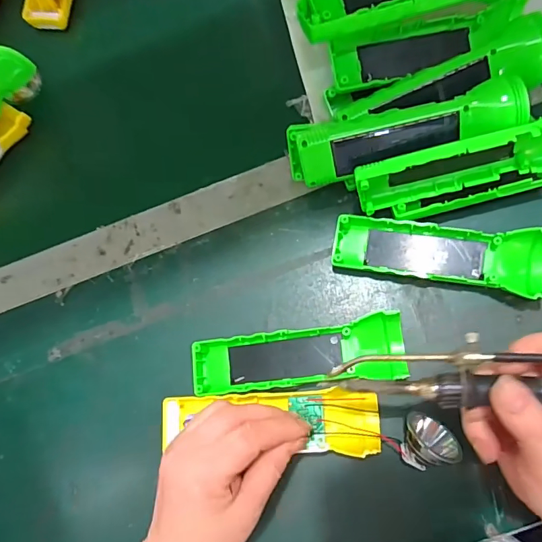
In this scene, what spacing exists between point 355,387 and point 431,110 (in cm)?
20.4

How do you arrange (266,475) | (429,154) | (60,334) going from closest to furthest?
1. (266,475)
2. (429,154)
3. (60,334)

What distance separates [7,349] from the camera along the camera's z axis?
15.43 inches

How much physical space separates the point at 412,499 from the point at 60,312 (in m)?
0.33

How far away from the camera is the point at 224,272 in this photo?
0.37m

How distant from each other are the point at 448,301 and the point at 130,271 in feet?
0.88

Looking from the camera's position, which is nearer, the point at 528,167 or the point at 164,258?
the point at 528,167

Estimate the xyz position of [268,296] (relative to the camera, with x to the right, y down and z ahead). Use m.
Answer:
(-0.001, 0.022, 0.362)

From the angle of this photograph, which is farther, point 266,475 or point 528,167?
point 528,167

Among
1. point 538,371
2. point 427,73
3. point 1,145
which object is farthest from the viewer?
point 1,145

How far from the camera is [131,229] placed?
15.72 inches

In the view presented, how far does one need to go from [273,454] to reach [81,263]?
0.804 feet

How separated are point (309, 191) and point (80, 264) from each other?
212 millimetres

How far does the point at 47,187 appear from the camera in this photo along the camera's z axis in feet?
1.68

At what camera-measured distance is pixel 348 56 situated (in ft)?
1.17

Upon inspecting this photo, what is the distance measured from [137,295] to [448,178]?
272 mm

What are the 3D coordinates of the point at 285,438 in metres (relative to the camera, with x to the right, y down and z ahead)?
(0.010, 0.106, 0.268)

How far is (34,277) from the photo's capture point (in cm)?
40.7

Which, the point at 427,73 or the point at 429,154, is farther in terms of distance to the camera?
the point at 427,73

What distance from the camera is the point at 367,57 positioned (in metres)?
0.36

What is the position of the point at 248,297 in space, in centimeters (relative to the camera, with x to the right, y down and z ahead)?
(-1.7, 2.3, 36.4)

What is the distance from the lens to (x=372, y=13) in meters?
0.32

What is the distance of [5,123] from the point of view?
442 millimetres
